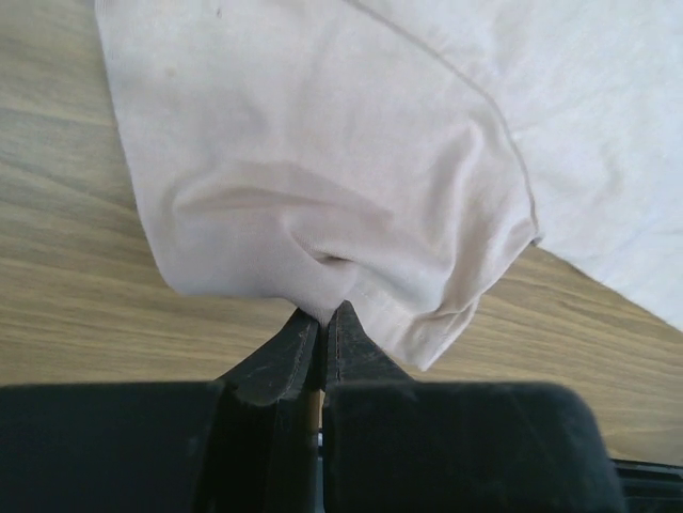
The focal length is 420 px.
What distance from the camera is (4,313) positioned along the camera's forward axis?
6.20 inches

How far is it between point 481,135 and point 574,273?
0.350 feet

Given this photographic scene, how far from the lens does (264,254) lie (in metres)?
0.16

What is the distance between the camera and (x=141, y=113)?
140mm

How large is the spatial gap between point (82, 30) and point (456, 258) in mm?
170

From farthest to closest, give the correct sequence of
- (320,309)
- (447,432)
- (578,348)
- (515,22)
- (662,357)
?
(662,357) > (578,348) > (515,22) > (320,309) > (447,432)

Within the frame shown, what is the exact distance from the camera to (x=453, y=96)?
168mm

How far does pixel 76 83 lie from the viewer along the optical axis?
13.2cm

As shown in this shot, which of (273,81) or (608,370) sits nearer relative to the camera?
(273,81)

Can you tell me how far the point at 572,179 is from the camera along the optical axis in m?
0.20

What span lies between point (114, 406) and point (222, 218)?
0.430 feet

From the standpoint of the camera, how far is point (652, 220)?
9.05 inches

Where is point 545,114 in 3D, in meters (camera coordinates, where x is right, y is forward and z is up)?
(0.089, 0.183, 0.065)

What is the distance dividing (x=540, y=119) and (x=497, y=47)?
0.04 meters

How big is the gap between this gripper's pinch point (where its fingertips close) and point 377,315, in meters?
0.06

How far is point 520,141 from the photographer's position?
0.607 ft

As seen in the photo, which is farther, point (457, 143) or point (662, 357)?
point (662, 357)

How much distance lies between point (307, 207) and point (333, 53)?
0.06 m

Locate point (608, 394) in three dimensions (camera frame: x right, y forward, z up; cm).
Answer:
(18.9, 29.6, -9.5)

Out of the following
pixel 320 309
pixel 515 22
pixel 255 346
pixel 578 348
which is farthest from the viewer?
pixel 578 348

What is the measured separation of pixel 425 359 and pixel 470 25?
0.510 feet

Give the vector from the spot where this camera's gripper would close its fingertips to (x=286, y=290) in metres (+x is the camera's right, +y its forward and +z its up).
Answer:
(-0.017, 0.012, 0.006)

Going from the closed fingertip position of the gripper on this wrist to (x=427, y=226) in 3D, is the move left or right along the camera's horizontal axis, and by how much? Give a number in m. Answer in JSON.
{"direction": "right", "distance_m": 0.044}

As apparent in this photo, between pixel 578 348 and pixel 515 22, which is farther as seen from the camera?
pixel 578 348

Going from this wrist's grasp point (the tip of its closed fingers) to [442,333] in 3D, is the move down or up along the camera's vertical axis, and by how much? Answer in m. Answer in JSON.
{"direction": "down", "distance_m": 0.021}

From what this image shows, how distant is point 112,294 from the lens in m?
0.17

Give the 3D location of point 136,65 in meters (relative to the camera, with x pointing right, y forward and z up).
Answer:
(-0.067, 0.134, 0.063)
